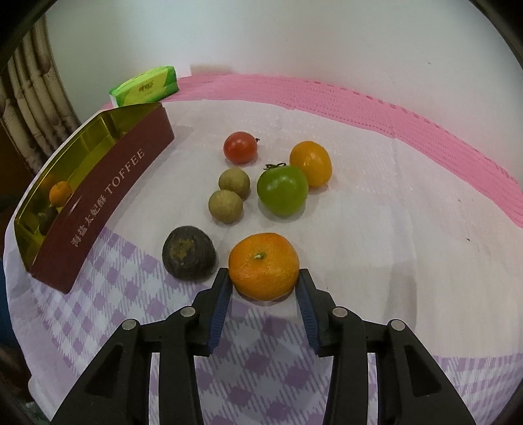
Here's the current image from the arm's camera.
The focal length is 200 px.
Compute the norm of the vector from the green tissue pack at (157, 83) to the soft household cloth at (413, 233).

approximately 461 mm

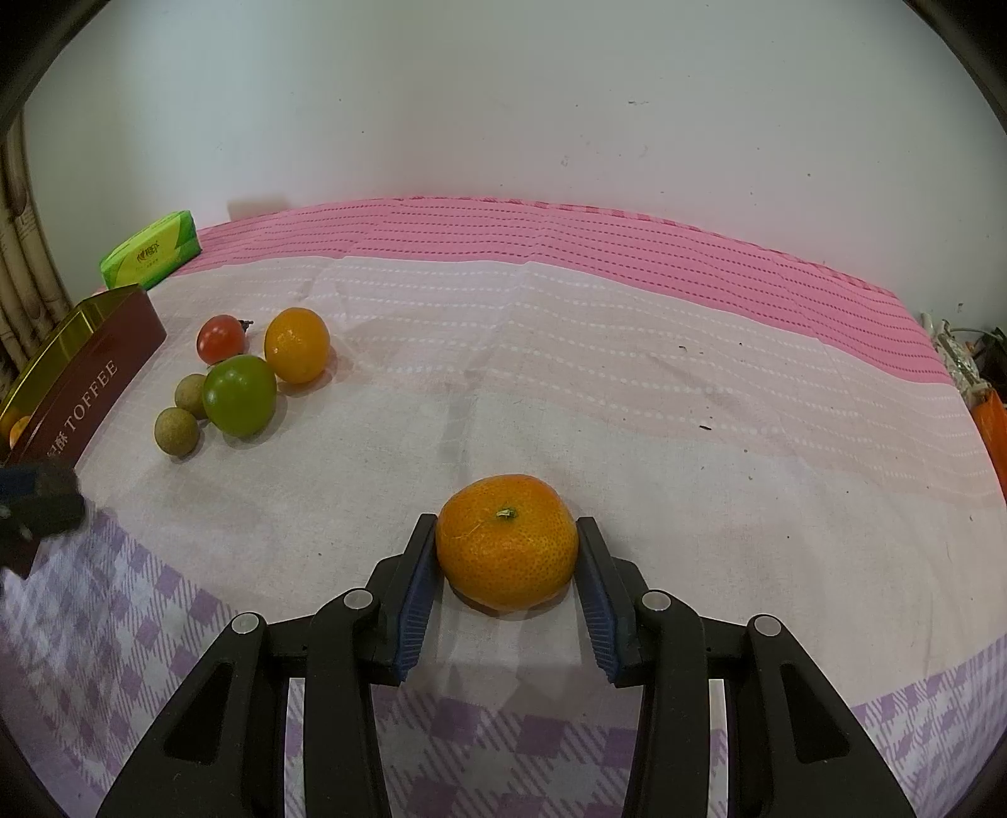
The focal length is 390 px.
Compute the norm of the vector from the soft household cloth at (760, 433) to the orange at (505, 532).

approximately 140 mm

